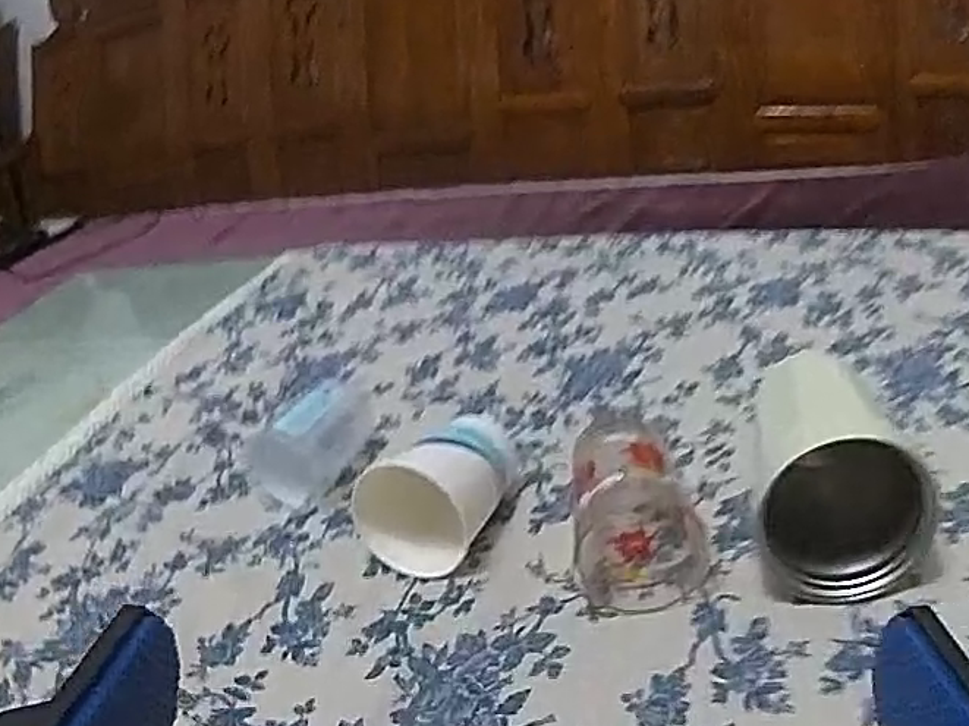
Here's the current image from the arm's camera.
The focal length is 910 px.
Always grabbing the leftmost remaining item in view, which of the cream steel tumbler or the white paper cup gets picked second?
The cream steel tumbler
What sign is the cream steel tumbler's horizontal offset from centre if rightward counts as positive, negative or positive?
Positive
